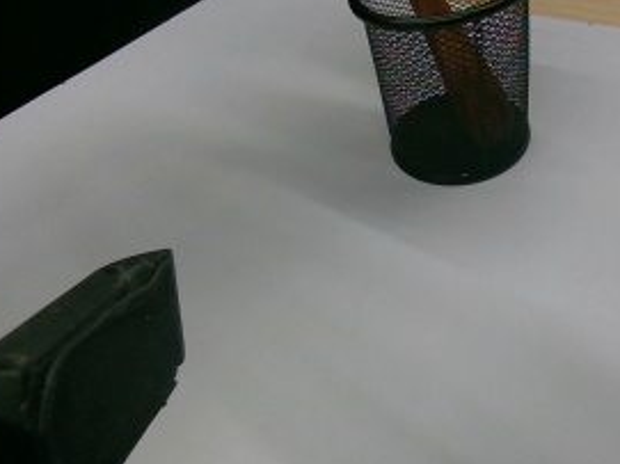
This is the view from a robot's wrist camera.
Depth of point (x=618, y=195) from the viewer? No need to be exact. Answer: 23 cm
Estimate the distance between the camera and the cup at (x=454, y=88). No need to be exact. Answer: 23 cm
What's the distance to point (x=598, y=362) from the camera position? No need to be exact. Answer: 18 cm
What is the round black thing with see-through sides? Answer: It is a black mesh cup, like a pen holder.
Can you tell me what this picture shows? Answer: A black mesh cup with a brown stick-like object in it stands on a white surface, with a dark gripper finger at the lower left.
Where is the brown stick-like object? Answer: Inside the black mesh cup
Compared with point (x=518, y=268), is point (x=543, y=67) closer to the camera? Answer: no
